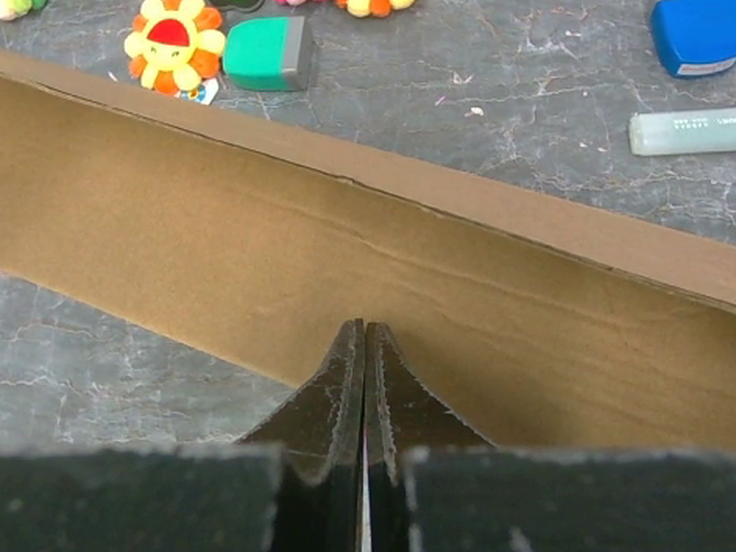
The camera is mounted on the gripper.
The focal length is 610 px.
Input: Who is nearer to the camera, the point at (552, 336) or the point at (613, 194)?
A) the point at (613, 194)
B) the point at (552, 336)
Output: B
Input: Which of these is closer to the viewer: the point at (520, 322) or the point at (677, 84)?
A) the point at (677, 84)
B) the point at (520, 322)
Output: B
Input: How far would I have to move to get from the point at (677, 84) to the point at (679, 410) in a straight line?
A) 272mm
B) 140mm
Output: A
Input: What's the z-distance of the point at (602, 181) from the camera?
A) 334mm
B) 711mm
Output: A
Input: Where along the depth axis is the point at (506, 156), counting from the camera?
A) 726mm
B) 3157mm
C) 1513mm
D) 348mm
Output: D
